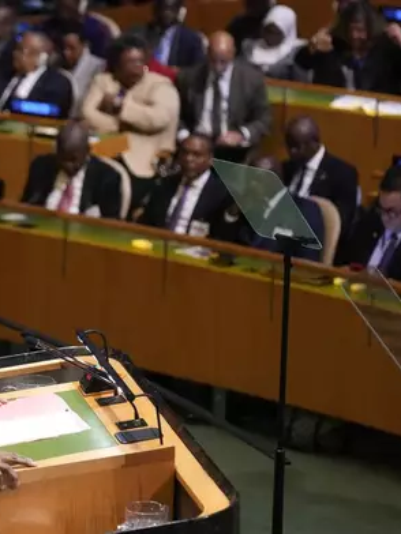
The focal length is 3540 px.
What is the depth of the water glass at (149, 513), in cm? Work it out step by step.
Edges: (124, 516), (169, 513)
Physical size across the view ≈ 9.1 cm
Size in pixels = √((169 − 124)² + (516 − 513)²) = 45 px
Distance from the camera = focal length × physical size / size in pixels = 3540 × 9.1 / 45 = 715.9 cm
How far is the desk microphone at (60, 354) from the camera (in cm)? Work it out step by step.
Edges: (29, 334), (115, 393)
Physical size across the view ≈ 23.3 cm
Size in pixels = √((115 − 29)² + (393 − 334)²) = 104 px
Distance from the camera = focal length × physical size / size in pixels = 3540 × 23.3 / 104 = 793.1 cm
